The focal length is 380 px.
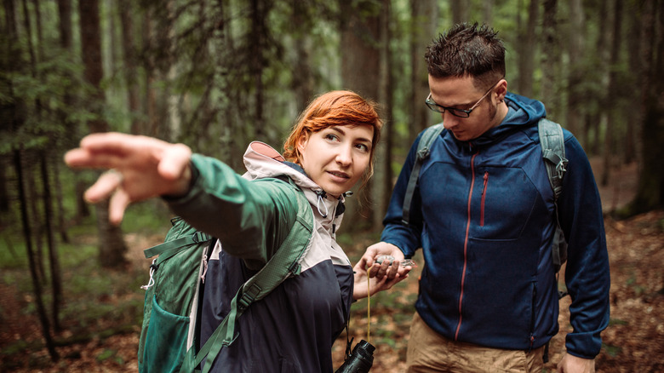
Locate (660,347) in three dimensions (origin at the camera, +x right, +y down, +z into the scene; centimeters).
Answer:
(347, 170, 401)

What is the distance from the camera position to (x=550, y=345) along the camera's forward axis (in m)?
4.50

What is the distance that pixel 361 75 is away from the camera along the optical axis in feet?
28.7

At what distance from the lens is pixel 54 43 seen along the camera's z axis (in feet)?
27.4

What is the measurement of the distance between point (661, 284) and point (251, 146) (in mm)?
6516

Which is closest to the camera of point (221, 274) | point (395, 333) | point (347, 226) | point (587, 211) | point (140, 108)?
point (221, 274)

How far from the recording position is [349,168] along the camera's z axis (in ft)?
5.97

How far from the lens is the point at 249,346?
146 cm

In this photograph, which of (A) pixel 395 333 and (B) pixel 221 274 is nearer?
(B) pixel 221 274

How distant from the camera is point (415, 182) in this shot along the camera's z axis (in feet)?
8.52

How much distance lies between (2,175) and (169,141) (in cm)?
1031

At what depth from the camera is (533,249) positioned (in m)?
2.15

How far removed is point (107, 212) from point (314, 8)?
688 cm

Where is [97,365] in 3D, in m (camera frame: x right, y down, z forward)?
(-2.96, 2.26, 4.79)

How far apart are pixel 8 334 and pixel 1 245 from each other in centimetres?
735

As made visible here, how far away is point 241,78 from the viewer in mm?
5770

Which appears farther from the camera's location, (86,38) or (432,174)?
(86,38)

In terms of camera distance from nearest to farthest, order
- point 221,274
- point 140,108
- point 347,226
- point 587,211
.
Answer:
1. point 221,274
2. point 587,211
3. point 347,226
4. point 140,108

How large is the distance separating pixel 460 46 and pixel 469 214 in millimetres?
969

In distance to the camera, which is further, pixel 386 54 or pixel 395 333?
pixel 386 54

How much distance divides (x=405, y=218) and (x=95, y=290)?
7.75 m

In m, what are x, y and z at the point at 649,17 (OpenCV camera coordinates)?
(7.86, -4.18, 9.37)

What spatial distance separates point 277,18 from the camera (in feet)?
22.7
